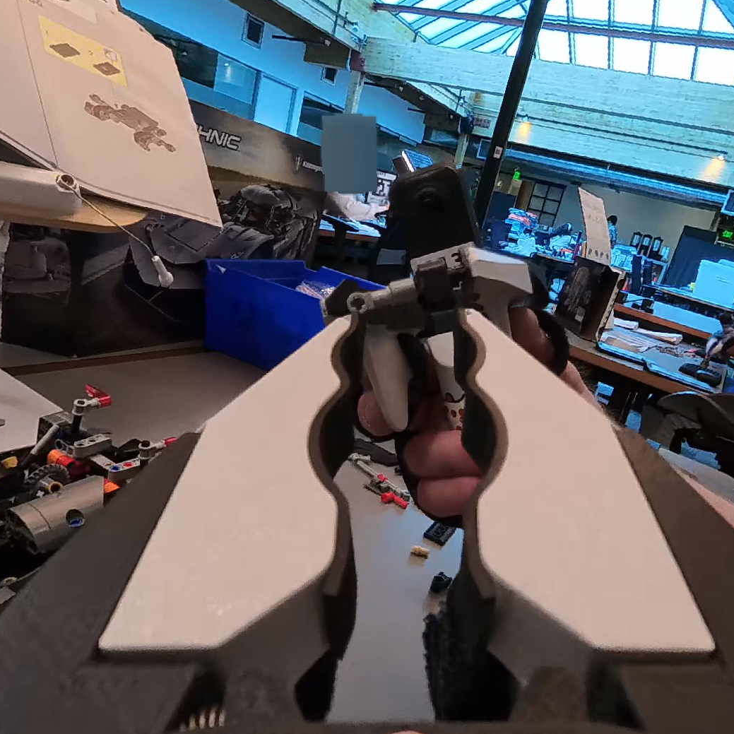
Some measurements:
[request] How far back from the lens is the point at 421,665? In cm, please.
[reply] It's roughly 29.1 centimeters from the lens.
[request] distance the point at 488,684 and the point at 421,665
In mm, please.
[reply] About 47 millimeters, straight-line.
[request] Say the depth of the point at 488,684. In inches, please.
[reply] The point at 488,684 sits about 10.0 inches away.
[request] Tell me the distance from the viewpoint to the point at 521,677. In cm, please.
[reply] I'd estimate 7.2 centimeters.
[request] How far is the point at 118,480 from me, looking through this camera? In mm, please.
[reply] Maybe 349 millimeters.
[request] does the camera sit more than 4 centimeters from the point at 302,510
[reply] yep
